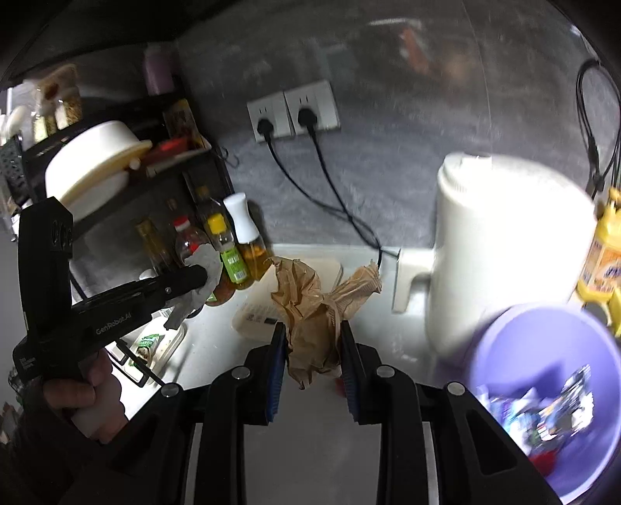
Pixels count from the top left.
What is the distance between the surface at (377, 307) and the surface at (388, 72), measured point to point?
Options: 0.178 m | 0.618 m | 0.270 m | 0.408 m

0.408 m

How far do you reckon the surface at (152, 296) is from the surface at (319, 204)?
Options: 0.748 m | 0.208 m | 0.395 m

0.395 m

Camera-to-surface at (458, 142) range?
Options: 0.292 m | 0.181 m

0.292 m

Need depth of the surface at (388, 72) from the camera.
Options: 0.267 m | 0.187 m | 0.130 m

0.267 m

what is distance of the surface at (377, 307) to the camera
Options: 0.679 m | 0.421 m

0.421 m

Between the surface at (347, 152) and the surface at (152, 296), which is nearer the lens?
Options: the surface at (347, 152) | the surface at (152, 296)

the surface at (152, 296)

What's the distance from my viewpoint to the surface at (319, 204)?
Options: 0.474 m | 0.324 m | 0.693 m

0.474 m

